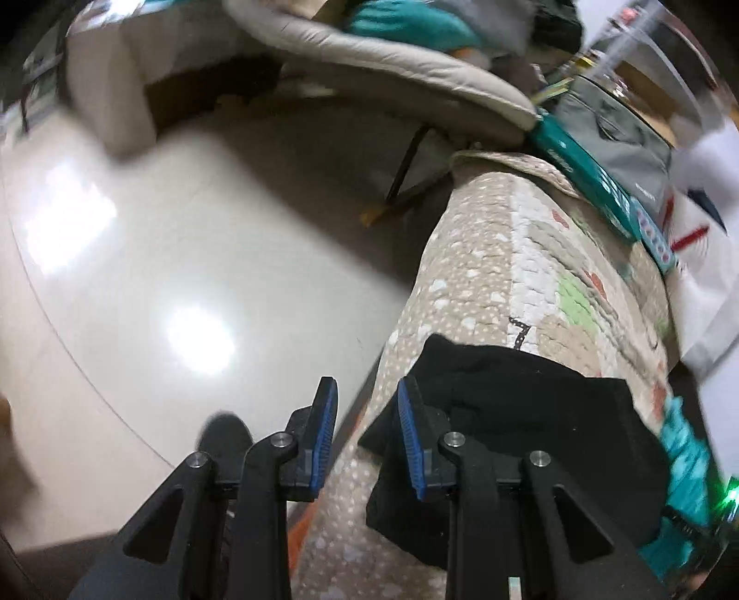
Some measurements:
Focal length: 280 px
the point at (391,219) range from camera = 72 cm
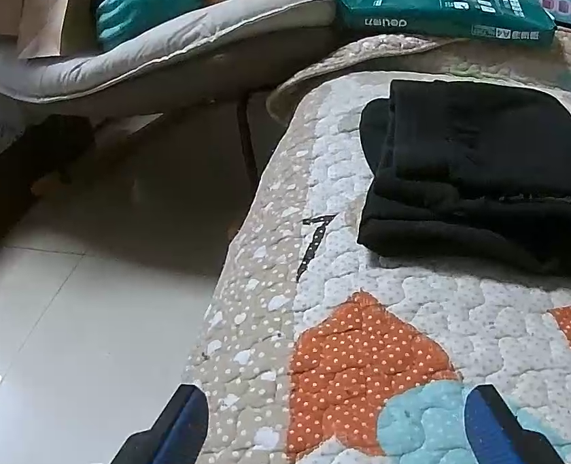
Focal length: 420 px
the point at (196,308) range from camera = 70 cm
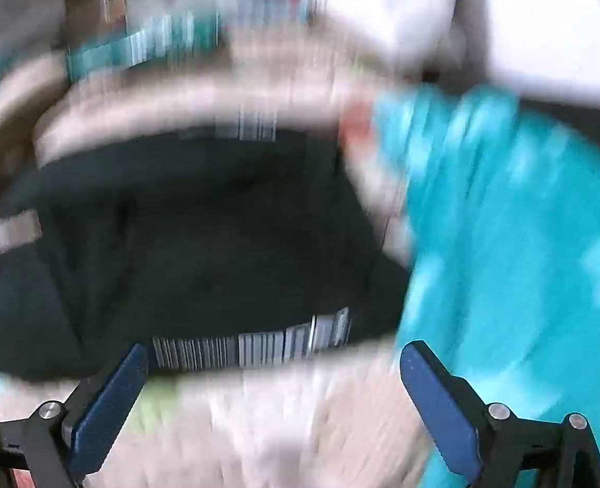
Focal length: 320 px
the point at (395,427) range from camera = 19 cm
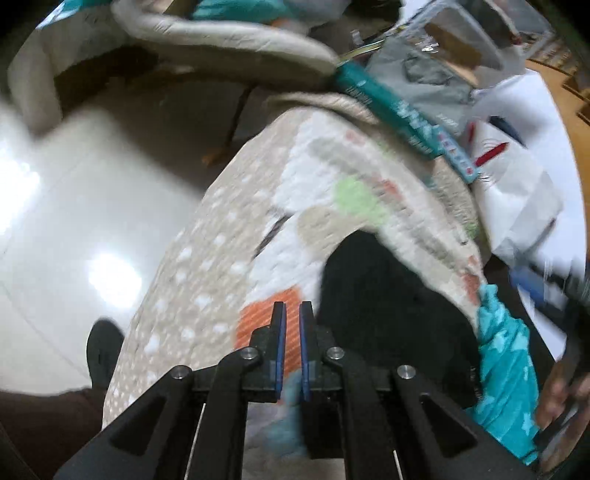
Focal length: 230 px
the point at (245,399) range from camera = 6 cm
